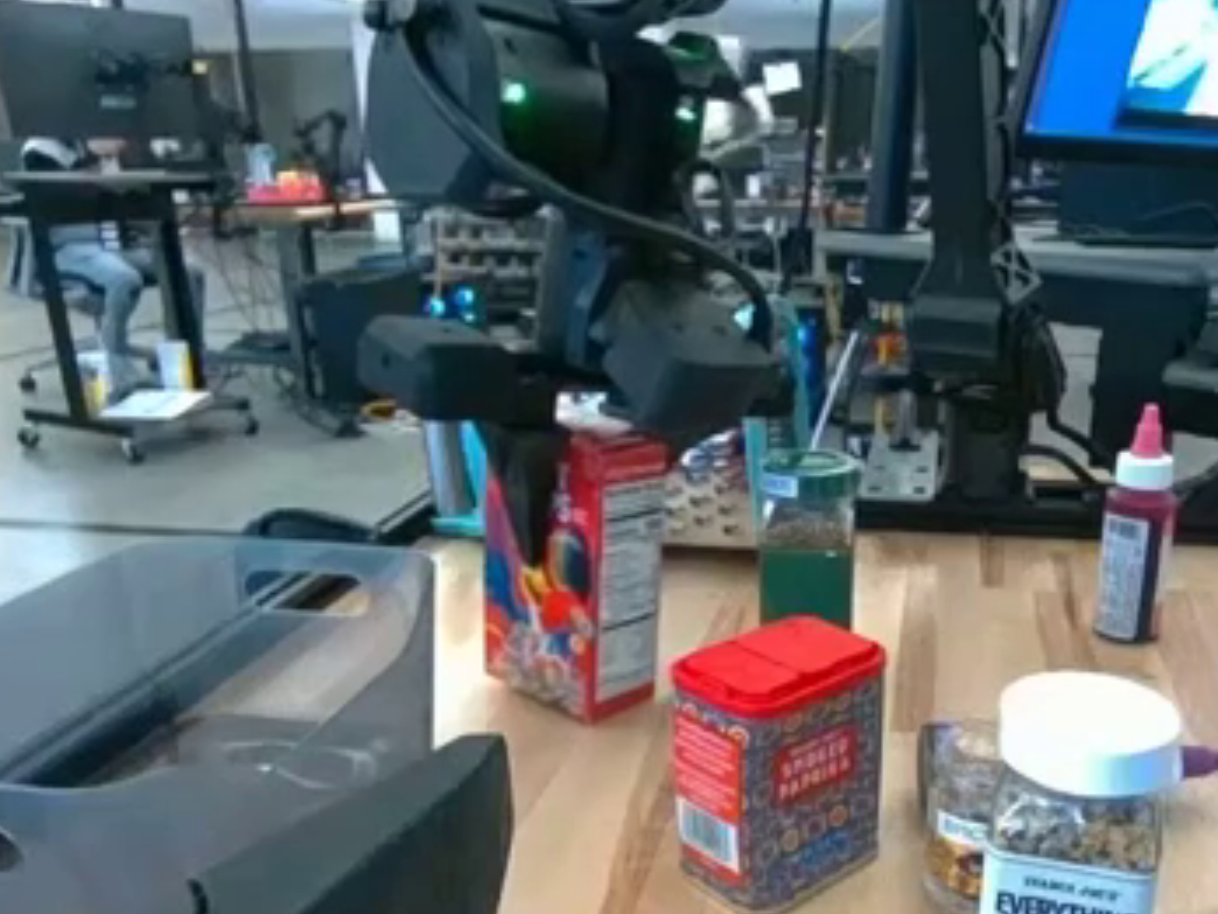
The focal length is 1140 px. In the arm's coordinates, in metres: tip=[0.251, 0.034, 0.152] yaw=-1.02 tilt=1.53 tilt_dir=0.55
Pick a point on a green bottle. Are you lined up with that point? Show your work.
Green bottle: at (806, 541)
Where the gripper would land if lowered vertically: below the image
Offset right in the image ≈ 0.002 m
Offset up in the image ≈ 0.404 m
Image right, in the arm's axes = (cos(yaw), sin(yaw)) = (cos(-1.02), sin(-1.02)) = (0.523, -0.852)
Image up, in the arm's axes = (-sin(yaw), cos(yaw)) = (0.852, 0.523)
Move = offset right × image right + offset up × image up = 0.002 × (0.523, -0.852) + 0.404 × (0.852, 0.523) = (0.345, 0.210) m
New position = tip + move = (0.251, 0.034) + (0.345, 0.210) = (0.596, 0.244) m
Distance to move = √(0.345² + 0.210²) = 0.404 m
Lined up (within 0.02 m)? 0.404 ≥ 0.02, so no
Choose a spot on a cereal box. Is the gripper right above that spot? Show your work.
Cereal box: at (572, 572)
Where the gripper would land if lowered vertically: below the image
Offset right in the image ≈ -0.104 m
Offset up in the image ≈ 0.382 m
Image right, in the arm's axes = (cos(yaw), sin(yaw)) = (cos(-1.02), sin(-1.02)) = (0.523, -0.852)
Image up, in the arm's axes = (-sin(yaw), cos(yaw)) = (0.852, 0.523)
Move = offset right × image right + offset up × image up = -0.104 × (0.523, -0.852) + 0.382 × (0.852, 0.523) = (0.271, 0.288) m
New position = tip + move = (0.251, 0.034) + (0.271, 0.288) = (0.522, 0.322) m
Distance to move = √(0.271² + 0.288²) = 0.395 m
Lined up (within 0.02 m)? 0.395 ≥ 0.02, so no
